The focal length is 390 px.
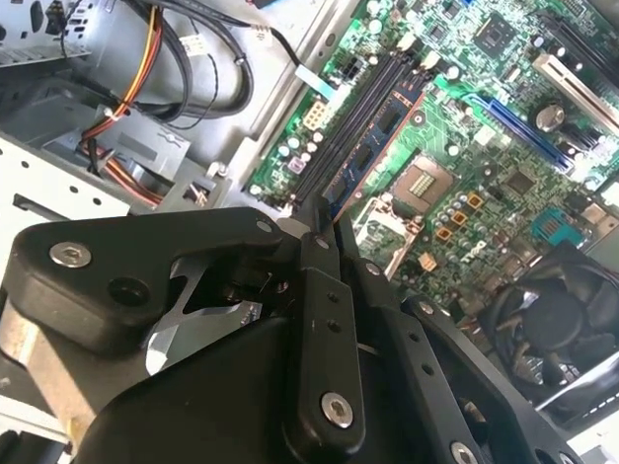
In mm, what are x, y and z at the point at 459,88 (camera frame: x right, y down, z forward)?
(110, -105, 283)

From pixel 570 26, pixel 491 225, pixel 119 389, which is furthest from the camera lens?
pixel 491 225

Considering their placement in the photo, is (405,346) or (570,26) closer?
(405,346)

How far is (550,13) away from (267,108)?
0.677 feet

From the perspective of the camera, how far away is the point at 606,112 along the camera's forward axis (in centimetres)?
27.9

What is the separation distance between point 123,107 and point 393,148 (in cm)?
19.3

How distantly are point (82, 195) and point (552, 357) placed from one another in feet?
0.945

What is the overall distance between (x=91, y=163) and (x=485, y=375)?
271 millimetres

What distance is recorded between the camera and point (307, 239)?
0.120m

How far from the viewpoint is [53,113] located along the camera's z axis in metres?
0.245

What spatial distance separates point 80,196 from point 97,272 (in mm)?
118

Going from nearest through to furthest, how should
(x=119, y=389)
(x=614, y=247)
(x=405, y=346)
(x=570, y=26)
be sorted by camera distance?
(x=119, y=389)
(x=405, y=346)
(x=570, y=26)
(x=614, y=247)

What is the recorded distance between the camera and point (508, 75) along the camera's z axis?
27.8 cm

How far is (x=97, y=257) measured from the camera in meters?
0.072

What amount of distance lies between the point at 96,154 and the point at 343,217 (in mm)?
203

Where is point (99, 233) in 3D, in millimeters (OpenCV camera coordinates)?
(-42, 0, 78)

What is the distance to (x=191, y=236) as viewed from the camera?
0.089 m

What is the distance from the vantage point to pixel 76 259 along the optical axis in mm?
70

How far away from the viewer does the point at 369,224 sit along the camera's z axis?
0.337 m

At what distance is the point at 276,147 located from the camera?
30.5 centimetres

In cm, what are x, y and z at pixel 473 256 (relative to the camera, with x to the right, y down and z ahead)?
(14.9, 2.2, 35.4)

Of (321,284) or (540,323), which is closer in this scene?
(321,284)
